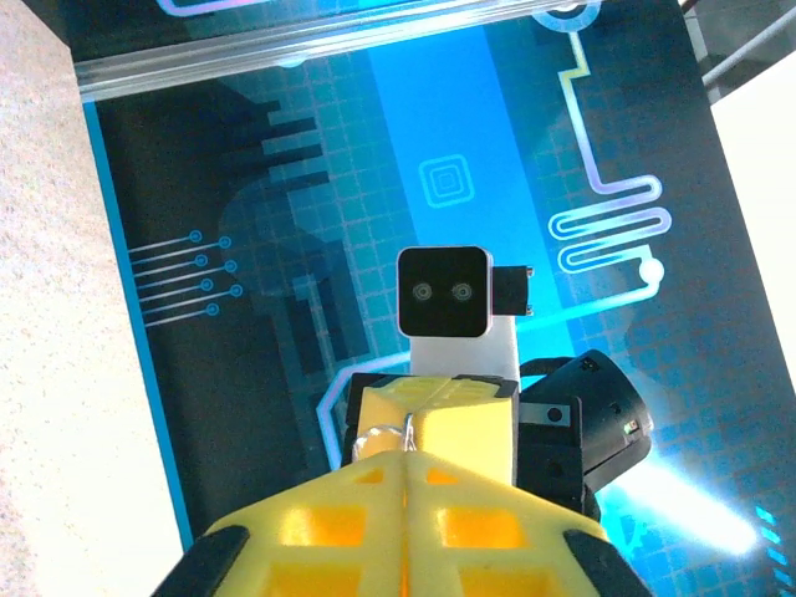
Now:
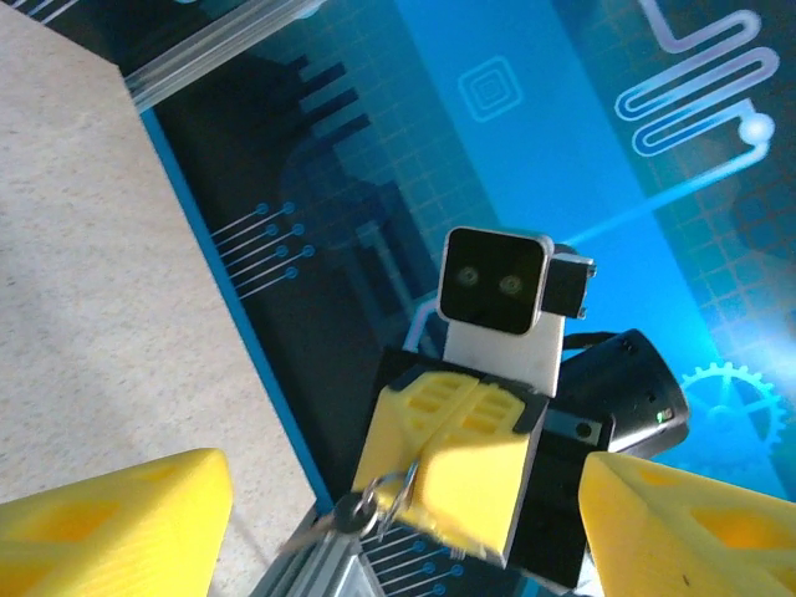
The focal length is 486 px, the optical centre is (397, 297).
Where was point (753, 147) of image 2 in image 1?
[647, 284]
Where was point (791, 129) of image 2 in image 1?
[676, 277]
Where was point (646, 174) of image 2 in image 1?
[565, 288]
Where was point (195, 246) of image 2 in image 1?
[113, 259]
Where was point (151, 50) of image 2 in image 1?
[115, 46]
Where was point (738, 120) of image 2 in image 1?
[639, 260]
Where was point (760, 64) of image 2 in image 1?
[659, 220]
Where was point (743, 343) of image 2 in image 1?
hidden
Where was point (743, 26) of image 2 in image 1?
[650, 187]
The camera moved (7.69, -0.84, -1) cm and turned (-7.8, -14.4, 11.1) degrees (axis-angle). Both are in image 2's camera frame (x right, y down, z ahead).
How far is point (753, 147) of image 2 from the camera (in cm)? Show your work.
Same point in image 1: (647, 284)
Lens distortion: small
With the camera's turn undone = (647, 284) rotated by (7.8, 14.4, -11.1) degrees = (820, 136)
Disparity in x = 820 − 753 = 67 px
Pixels from centre = 820 − 397 = 423 px
Depth = (focal length × move right − pixels from centre × move ahead) ÷ disparity = (486 × 7.69 − 423 × (-1)) ÷ 67 = (3737.34 − (-423)) ÷ 67 = 4160.34 ÷ 67 = 62.1 cm
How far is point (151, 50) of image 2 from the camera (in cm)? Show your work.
Same point in image 1: (115, 46)
Lens distortion: small
With the camera's turn undone = (115, 46) rotated by (7.8, 14.4, -11.1) degrees = (201, 39)
Disparity in x = 201 − 151 = 50 px
Pixels from centre = 201 − 397 = -196 px
Depth = (focal length × move right − pixels from centre × move ahead) ÷ disparity = (486 × 7.69 − (-196) × (-1)) ÷ 50 = (3737.34 − 196) ÷ 50 = 3541.34 ÷ 50 = 70.8 cm
